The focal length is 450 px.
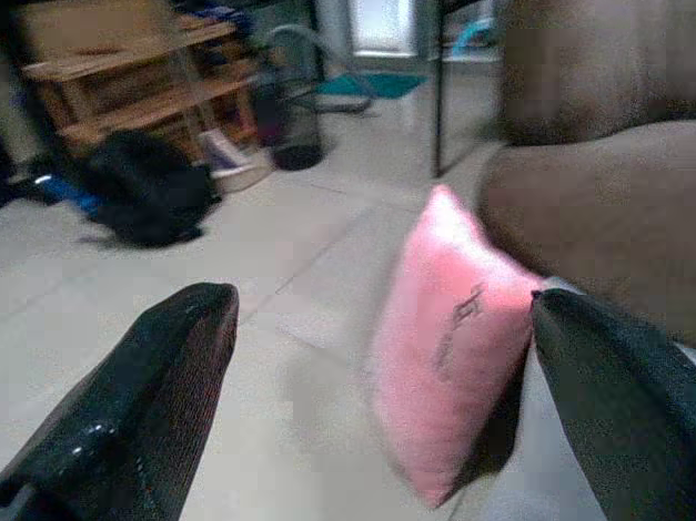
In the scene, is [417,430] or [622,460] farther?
[417,430]

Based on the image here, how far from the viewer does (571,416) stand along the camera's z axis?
0.087 meters

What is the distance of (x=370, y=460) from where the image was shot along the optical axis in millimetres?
698

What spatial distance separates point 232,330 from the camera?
0.336ft

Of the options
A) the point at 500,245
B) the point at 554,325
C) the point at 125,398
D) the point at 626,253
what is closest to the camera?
the point at 125,398

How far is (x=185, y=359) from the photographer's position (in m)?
0.072

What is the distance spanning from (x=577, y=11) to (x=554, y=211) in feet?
0.919

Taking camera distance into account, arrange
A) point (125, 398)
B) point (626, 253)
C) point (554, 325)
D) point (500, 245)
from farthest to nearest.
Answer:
point (500, 245) → point (626, 253) → point (554, 325) → point (125, 398)

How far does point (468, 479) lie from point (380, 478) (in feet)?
0.429

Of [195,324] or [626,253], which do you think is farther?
[626,253]

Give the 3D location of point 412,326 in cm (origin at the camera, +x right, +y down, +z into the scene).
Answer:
(8.4, 8.7, 58.8)

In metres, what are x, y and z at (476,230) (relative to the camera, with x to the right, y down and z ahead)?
(0.170, -0.040, 0.592)

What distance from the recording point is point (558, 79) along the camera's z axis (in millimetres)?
605

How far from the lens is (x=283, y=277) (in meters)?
1.062

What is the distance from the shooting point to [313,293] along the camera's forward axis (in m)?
1.007

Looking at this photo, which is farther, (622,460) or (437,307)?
(437,307)

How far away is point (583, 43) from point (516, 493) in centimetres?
56.8

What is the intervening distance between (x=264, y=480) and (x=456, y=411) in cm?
32.8

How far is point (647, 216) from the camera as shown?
468 mm

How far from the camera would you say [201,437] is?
8.2cm

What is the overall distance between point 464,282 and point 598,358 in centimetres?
44.6

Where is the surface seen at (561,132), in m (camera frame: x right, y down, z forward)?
(0.306, -0.184, 0.642)

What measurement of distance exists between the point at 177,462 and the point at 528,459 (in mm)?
466
